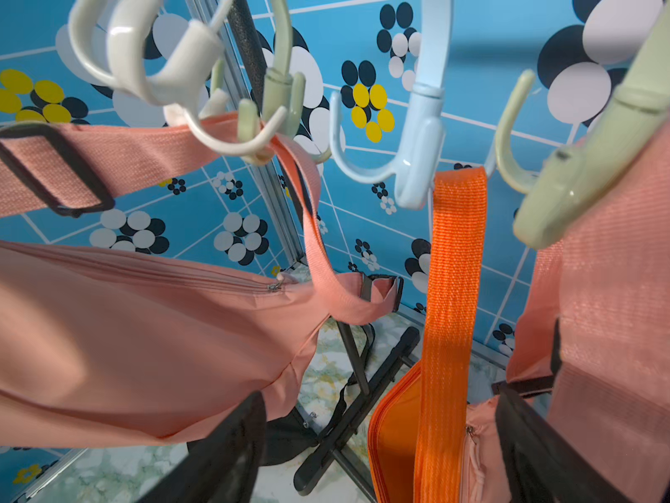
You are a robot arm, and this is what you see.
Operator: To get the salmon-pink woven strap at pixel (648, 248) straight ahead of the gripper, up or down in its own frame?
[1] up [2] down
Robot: [1] up
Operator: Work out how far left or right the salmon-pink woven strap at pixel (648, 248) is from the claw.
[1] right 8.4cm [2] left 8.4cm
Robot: [1] right 8.4cm
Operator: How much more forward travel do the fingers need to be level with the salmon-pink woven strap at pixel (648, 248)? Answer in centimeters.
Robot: 1.5cm.
